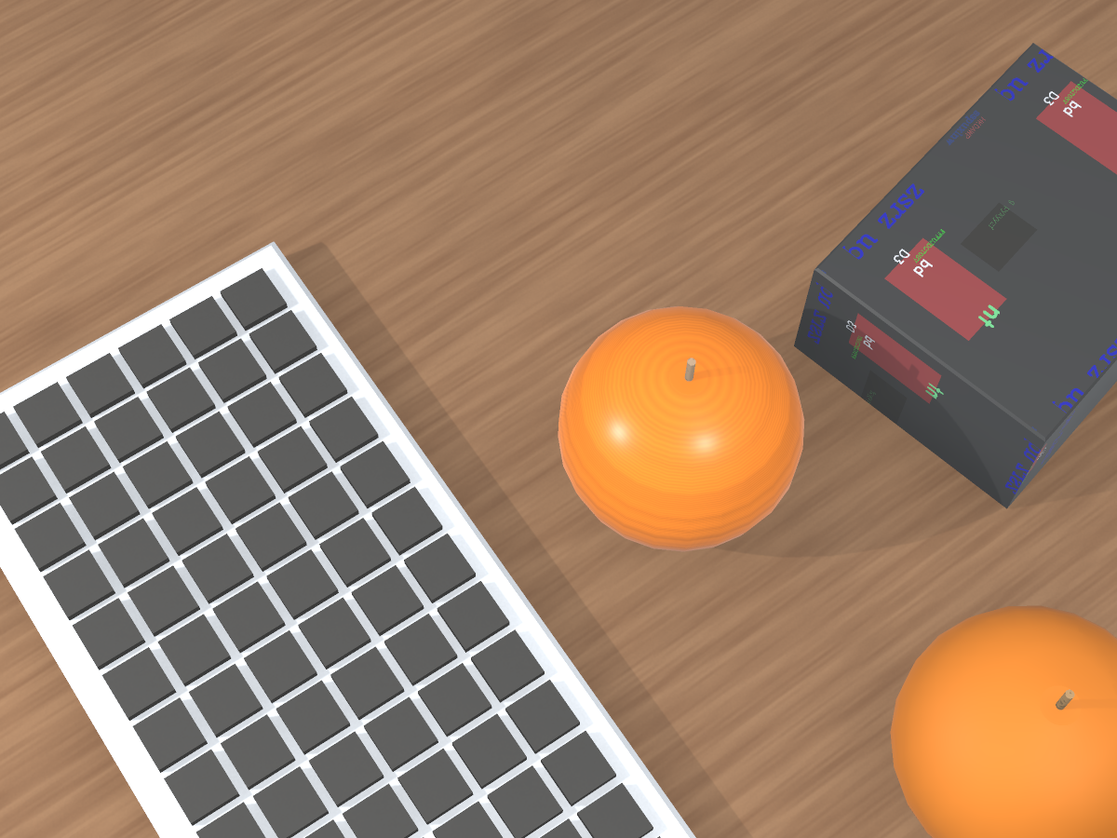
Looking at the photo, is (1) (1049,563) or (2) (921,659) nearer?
(2) (921,659)

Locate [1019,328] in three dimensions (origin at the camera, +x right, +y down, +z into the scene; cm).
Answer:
(14.2, -2.8, 59.0)

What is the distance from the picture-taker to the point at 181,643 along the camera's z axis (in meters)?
0.581

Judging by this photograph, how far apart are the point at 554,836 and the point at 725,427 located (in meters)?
0.129

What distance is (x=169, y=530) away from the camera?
597 mm

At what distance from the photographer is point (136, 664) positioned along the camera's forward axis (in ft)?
1.896

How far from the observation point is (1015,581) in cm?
61.1

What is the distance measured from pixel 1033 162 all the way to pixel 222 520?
11.10 inches

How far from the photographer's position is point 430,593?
58.9cm

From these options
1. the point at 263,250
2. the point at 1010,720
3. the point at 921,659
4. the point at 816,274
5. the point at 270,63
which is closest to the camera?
the point at 1010,720

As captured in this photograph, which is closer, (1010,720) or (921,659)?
(1010,720)

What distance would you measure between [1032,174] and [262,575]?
0.275 m

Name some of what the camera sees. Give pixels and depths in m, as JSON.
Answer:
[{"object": "box", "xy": [986, 281], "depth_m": 0.597}]

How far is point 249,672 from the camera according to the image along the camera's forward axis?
0.580 meters

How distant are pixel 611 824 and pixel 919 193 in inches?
8.67

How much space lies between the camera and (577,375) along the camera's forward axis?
0.583 metres

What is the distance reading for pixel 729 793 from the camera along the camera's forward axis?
0.581 m

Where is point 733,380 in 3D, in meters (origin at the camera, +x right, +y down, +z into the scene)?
(0.051, -0.011, 0.564)
